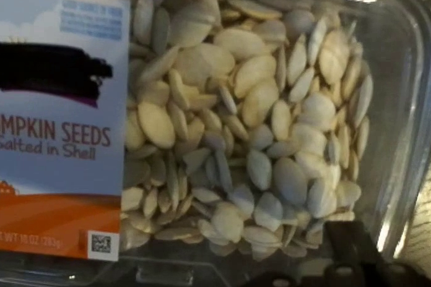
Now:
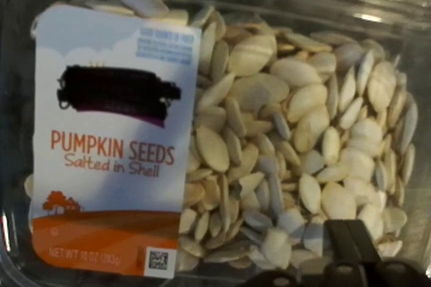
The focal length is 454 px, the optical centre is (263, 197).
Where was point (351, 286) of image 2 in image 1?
on the gripper
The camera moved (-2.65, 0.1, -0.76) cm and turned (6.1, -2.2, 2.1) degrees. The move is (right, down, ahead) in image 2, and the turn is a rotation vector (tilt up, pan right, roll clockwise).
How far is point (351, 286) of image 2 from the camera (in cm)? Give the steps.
Match in image 1: it moves with the camera, so can't triangulate
Depth by eye ≈ 12.0 cm
